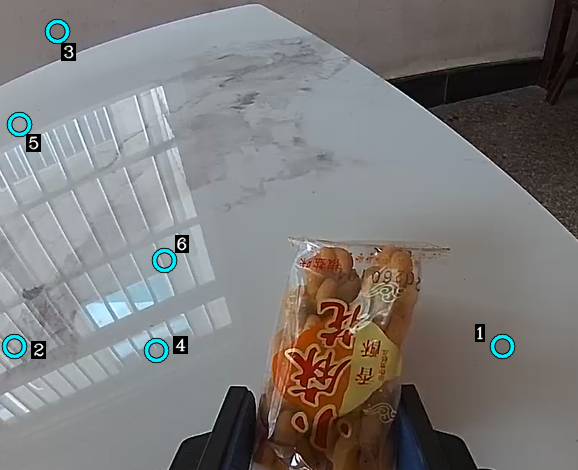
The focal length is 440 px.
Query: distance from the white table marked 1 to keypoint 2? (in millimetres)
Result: Approximately 185 mm.
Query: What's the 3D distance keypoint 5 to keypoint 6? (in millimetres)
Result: Approximately 236 mm.
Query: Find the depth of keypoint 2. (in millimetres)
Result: Approximately 150 mm.
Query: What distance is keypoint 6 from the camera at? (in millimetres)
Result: Approximately 176 mm.
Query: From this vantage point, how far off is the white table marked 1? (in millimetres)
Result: Approximately 134 mm.
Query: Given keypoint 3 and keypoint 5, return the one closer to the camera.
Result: Keypoint 5.
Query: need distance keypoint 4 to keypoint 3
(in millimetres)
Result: Approximately 1003 mm.
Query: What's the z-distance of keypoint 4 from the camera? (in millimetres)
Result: Approximately 145 mm.
